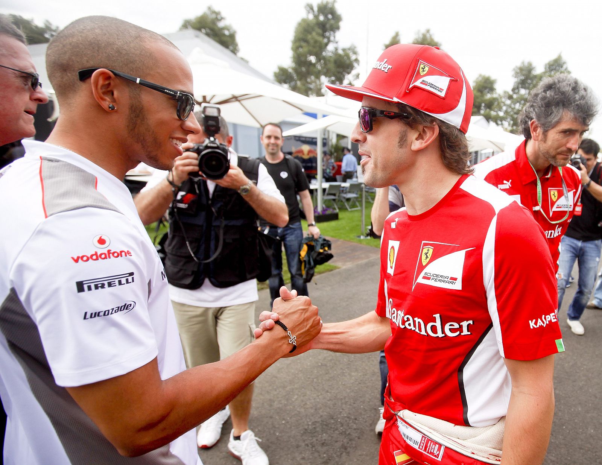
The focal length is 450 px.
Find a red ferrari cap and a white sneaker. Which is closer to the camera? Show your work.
Red ferrari cap: pixel (418, 83), depth: about 80.5 cm
White sneaker: pixel (212, 429), depth: about 139.7 cm
Depths: 80.5 < 139.7
Closer to the camera: red ferrari cap
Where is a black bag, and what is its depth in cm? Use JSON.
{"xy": [264, 255], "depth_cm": 134.8}
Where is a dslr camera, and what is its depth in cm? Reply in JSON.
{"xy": [211, 146], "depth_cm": 119.8}
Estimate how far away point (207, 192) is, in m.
1.30
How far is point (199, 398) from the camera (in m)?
0.65
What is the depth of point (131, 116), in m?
0.69
